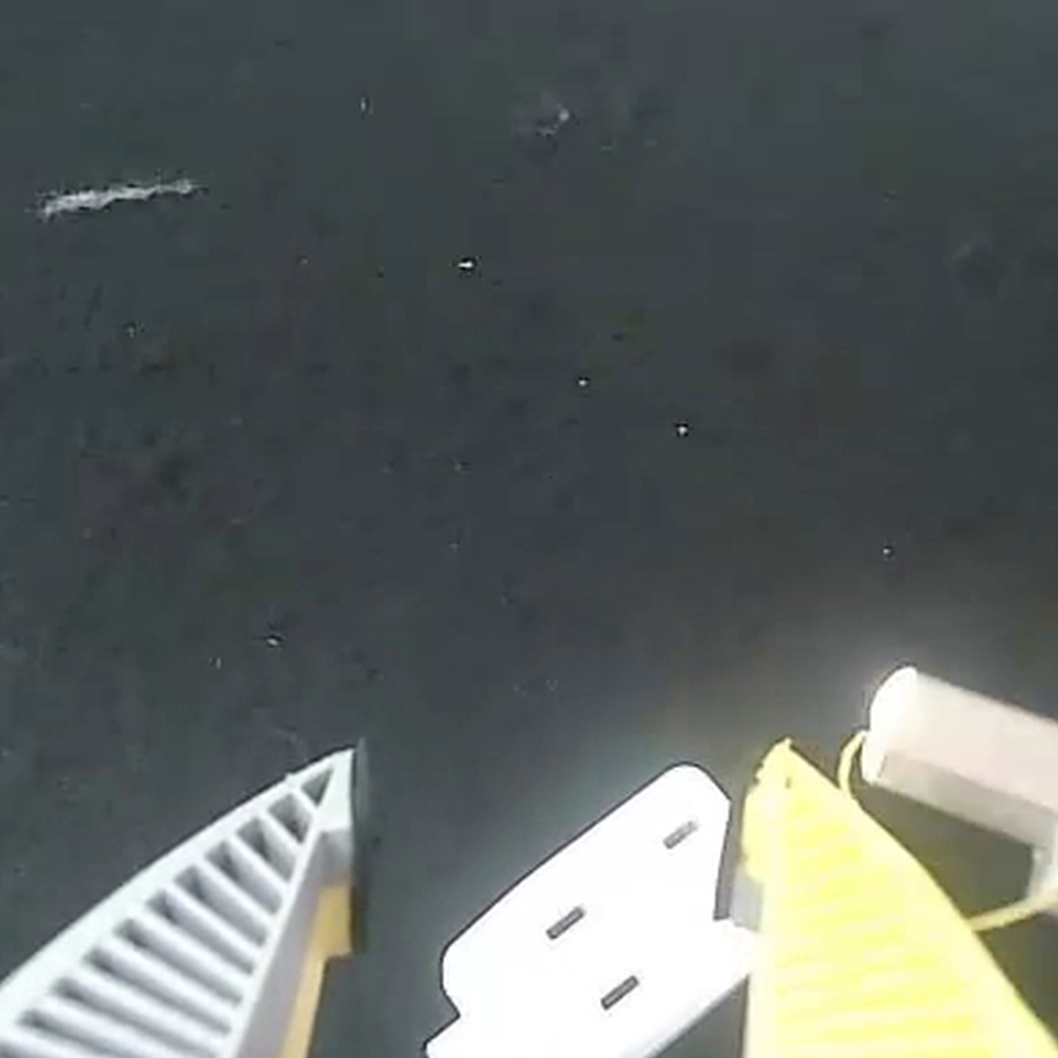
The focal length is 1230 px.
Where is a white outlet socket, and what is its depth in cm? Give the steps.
Pixel: (596, 945)
Endpoints: (534, 873), (666, 1046)
Size in the image = sqrt((666 - 534)^2 + (1046 - 873)^2) = 218 px
True size ≈ 2.9 cm
Distance = focal length * true size / size in the image = 1230 * 2.9 / 218 = 16.4 cm
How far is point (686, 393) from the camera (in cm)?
25.5
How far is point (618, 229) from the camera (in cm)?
28.1
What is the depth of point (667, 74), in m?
0.311
